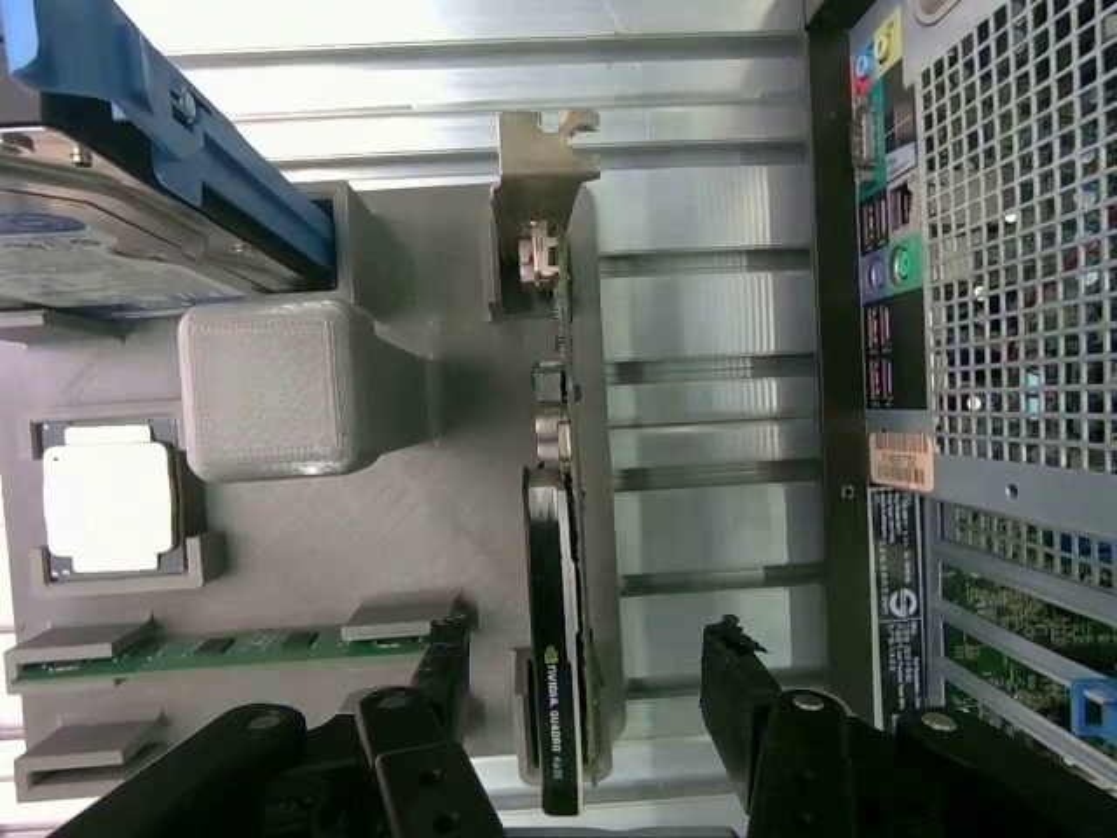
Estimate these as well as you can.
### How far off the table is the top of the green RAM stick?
2.4 cm

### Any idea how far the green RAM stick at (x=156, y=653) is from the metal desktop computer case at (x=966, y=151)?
28.9 cm

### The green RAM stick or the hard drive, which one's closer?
the hard drive

